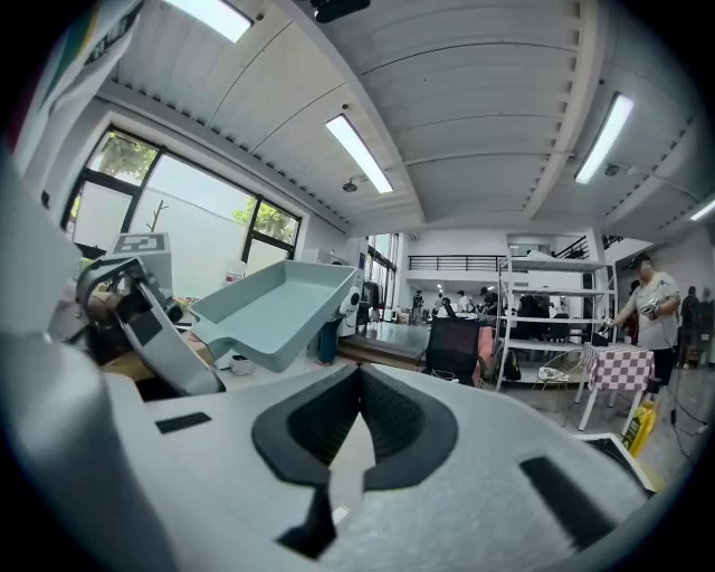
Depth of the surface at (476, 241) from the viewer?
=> 5.39 meters
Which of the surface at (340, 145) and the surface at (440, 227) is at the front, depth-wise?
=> The surface at (340, 145)
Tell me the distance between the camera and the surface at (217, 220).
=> 2.12 meters
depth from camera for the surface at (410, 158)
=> 1.91 meters
